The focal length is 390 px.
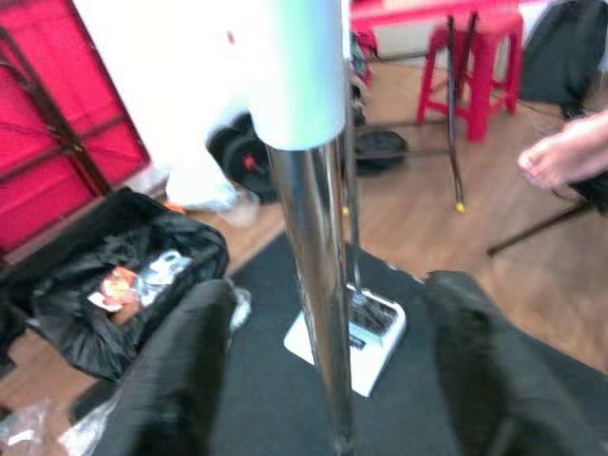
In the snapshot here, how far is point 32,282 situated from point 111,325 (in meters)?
0.284

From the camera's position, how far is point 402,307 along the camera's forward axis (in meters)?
1.089

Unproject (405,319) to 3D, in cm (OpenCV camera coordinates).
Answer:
(26.8, 25.6, 105.7)

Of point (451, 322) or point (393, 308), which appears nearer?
point (451, 322)

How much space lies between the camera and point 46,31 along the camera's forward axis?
1106 millimetres

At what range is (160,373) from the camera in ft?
0.218

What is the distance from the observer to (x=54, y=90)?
1165mm

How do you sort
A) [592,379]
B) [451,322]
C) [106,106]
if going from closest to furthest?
[451,322] → [592,379] → [106,106]

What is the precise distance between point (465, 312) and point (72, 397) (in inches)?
48.17

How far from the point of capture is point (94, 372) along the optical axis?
0.859 m

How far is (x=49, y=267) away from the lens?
40.76 inches

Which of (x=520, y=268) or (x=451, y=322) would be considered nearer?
(x=451, y=322)

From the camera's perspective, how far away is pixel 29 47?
42.90 inches

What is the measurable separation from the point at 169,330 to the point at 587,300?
125.6cm

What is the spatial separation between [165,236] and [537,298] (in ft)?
3.526

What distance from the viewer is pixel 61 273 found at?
1.043 m

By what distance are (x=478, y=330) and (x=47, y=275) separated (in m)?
1.211

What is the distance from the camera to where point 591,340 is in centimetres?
96.4

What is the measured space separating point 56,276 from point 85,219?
0.568ft

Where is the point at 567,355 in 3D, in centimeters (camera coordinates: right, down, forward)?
(63.8, 31.7, 93.9)

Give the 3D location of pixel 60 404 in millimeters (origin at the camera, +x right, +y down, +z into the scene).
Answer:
(-652, 468, 1007)

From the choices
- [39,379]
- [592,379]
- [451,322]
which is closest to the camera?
[451,322]

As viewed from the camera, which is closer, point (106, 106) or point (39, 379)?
point (39, 379)
